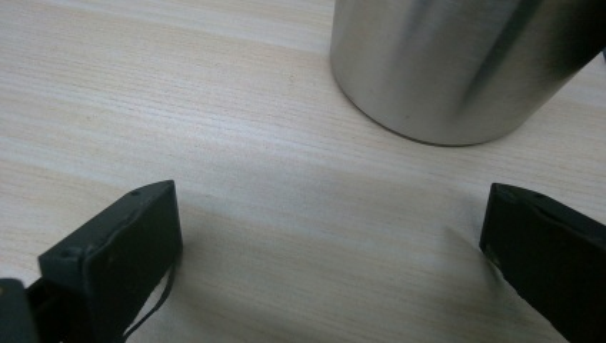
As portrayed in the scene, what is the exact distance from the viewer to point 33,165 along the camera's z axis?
10.9 centimetres

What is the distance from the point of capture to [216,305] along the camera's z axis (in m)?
0.088

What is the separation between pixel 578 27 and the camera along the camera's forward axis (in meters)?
0.071

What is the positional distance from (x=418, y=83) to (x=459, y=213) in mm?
45

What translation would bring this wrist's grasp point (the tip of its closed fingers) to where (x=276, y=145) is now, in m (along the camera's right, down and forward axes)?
(-0.018, -0.016, 0.001)

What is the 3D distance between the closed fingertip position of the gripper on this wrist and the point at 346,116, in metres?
0.030

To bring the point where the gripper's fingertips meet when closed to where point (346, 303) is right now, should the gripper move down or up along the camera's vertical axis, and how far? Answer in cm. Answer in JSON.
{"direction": "down", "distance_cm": 3.1}

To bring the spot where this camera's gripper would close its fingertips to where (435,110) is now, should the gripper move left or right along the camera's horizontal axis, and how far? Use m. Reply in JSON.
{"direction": "right", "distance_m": 0.033}

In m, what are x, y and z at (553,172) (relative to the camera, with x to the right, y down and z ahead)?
(0.089, 0.000, 0.109)

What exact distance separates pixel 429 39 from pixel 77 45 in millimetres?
147

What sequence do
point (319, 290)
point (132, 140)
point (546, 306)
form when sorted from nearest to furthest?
point (546, 306), point (319, 290), point (132, 140)

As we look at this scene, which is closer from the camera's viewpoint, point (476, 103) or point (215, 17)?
point (476, 103)

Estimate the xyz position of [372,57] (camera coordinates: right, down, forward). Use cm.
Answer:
(2.2, -3.5, 9.6)

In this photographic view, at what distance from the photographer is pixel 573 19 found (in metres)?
0.069

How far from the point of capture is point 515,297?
3.45 inches

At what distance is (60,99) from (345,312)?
0.133m

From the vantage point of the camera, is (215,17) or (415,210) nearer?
(415,210)

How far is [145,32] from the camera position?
142 millimetres

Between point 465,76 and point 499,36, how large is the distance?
1.3 centimetres

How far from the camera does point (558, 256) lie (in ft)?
0.204

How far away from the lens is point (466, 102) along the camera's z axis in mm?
92

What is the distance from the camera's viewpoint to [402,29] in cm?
8.2

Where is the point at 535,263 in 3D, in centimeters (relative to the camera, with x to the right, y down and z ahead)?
(5.1, 2.0, 6.8)

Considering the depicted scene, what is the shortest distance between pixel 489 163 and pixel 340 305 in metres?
0.073

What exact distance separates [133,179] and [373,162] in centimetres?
8.4

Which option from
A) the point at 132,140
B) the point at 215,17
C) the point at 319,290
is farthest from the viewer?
the point at 215,17

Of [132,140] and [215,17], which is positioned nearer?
[132,140]
